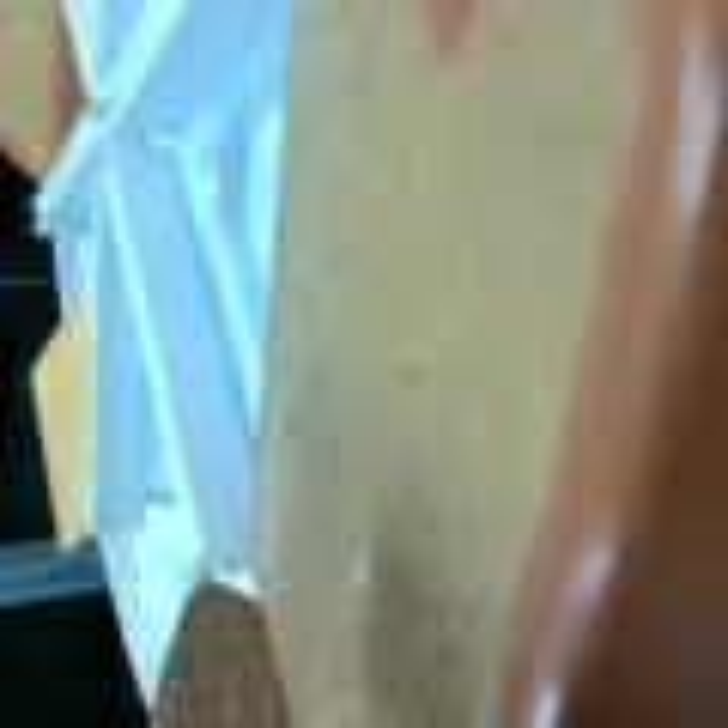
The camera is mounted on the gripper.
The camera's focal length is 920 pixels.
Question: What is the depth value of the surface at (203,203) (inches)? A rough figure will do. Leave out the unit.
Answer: 6

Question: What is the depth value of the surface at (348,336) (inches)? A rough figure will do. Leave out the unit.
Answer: 3

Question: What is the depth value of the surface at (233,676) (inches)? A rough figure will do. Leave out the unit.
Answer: 6

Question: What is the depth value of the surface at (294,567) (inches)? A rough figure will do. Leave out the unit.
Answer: 4

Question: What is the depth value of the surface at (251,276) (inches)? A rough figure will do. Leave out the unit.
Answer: 6

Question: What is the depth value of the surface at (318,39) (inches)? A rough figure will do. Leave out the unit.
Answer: 3

